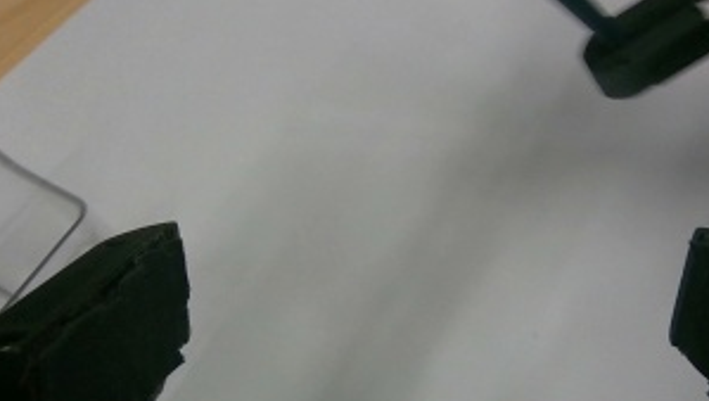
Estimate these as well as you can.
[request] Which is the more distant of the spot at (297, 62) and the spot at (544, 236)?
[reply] the spot at (297, 62)
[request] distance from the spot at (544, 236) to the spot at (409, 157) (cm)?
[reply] about 9.2 centimetres
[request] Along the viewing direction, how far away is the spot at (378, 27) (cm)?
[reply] about 36.6 centimetres
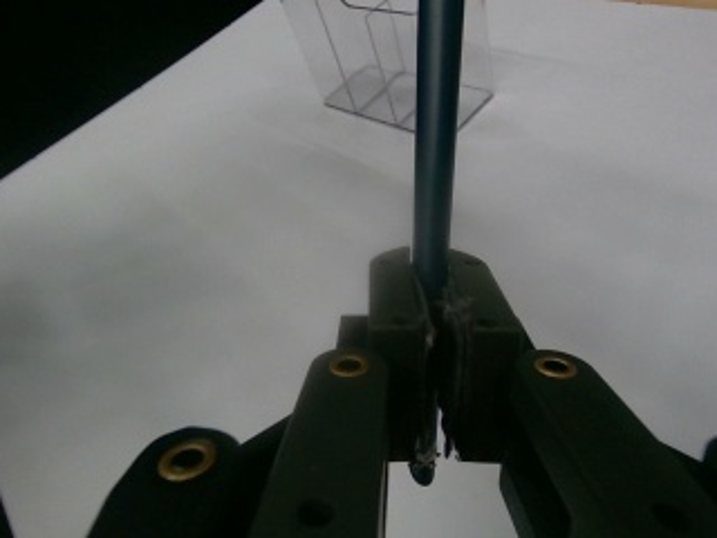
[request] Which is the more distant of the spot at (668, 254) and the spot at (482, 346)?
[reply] the spot at (668, 254)
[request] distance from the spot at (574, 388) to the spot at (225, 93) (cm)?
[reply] about 45.3 centimetres
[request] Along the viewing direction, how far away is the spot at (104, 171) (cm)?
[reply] about 43.4 centimetres
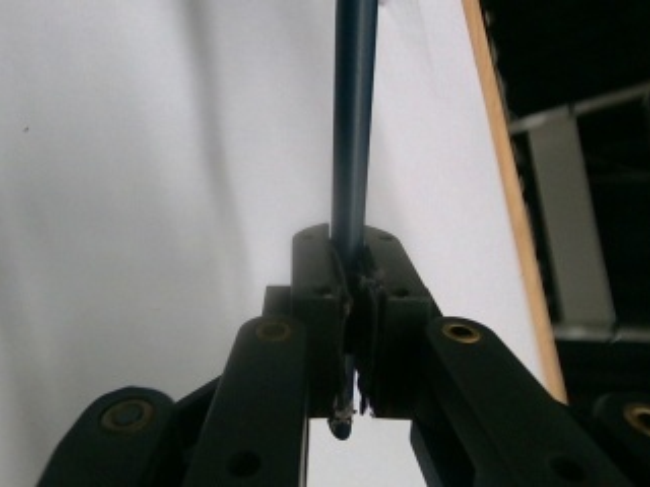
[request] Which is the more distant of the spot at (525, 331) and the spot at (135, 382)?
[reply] the spot at (525, 331)
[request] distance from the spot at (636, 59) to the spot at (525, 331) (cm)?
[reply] about 181.3 centimetres
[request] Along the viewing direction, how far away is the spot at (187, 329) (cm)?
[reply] about 17.5 centimetres
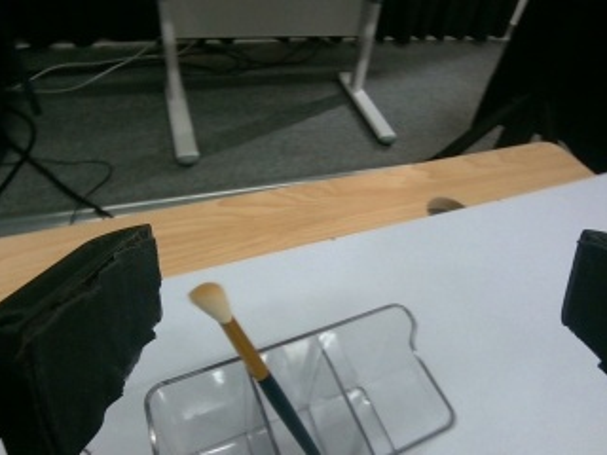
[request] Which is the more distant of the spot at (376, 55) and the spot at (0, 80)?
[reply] the spot at (376, 55)
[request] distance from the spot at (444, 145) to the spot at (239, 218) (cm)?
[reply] about 138.1 centimetres
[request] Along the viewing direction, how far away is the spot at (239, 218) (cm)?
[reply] about 40.9 centimetres
